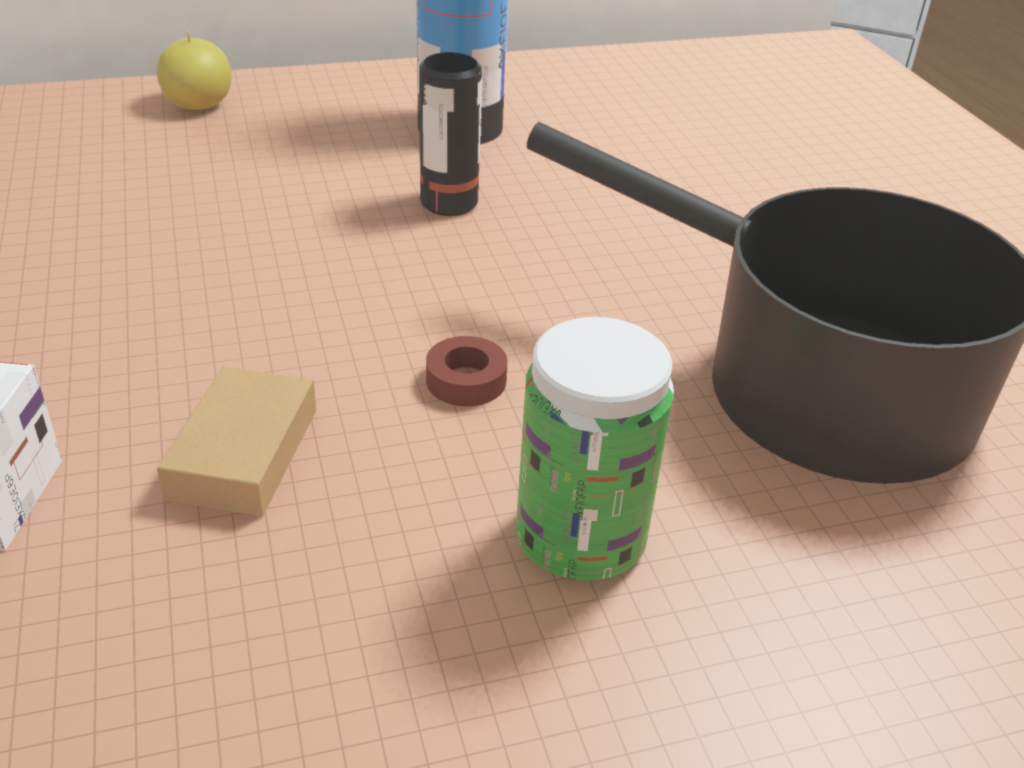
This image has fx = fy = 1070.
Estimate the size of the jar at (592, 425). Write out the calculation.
Actual span ≈ 15.3 cm
Endpoints: (567, 577), (610, 318)
Span in pixels = √((610 − 567)² + (577 − 318)²) = 263 px
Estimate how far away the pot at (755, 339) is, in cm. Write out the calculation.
Actual span ≈ 17.9 cm
Endpoints: (738, 427), (784, 193)
Span in pixels = √((784 − 738)² + (427 − 193)²) = 238 px
Distance from the camera = focal length × actual span ÷ span in pixels = 1070 × 17.9 ÷ 238 = 80.5 cm
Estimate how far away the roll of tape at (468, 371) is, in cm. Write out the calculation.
Actual span ≈ 5.6 cm
Endpoints: (426, 371), (506, 371)
Span in pixels = 506 − 426 = 80 px
Distance from the camera = focal length × actual span ÷ span in pixels = 1070 × 5.6 ÷ 80 = 74.9 cm
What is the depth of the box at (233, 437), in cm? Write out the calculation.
Actual span ≈ 7.0 cm
Endpoints: (191, 416), (288, 465)
Span in pixels = √((288 − 191)² + (465 − 416)²) = 109 px
Distance from the camera = focal length × actual span ÷ span in pixels = 1070 × 7.0 ÷ 109 = 68.7 cm
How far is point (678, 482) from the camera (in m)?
0.706
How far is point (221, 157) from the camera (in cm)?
103.4
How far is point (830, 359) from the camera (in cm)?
66.5
